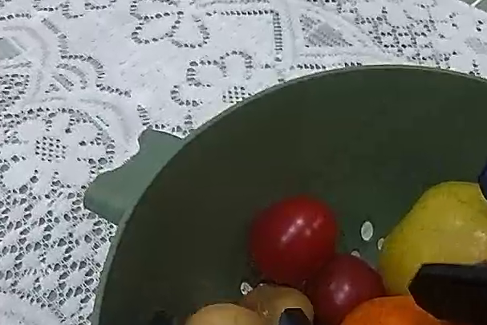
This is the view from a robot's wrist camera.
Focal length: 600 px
**If x-coordinates increased from the right edge toward the left edge, would the red cherry tomato @ (294,234) have a lower x-coordinate than the fruit @ (454,227)?
[A] no [B] yes**
A

**If the red cherry tomato @ (294,234) and the fruit @ (454,227) traded places, would the fruit @ (454,227) end up to the right or left of the red cherry tomato @ (294,234)?
[A] right [B] left**
B

